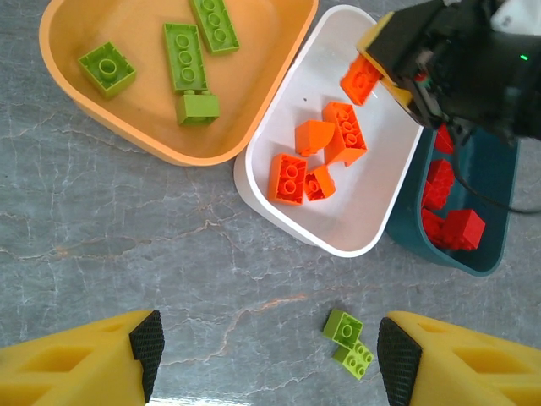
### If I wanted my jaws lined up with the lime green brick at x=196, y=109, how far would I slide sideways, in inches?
left by 2.6 in

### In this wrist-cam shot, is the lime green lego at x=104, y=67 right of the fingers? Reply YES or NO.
NO

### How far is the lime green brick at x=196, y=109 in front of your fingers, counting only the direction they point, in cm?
22.6 cm

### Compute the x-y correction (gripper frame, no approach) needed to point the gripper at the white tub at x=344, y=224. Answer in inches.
right by 3.2 in, down by 4.4 in

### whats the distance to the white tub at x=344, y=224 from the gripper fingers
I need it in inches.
11.5 in

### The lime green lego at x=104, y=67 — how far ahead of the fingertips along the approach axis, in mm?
223 mm

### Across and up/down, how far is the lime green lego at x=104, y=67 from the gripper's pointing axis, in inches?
left by 5.4 in, up by 2.2 in

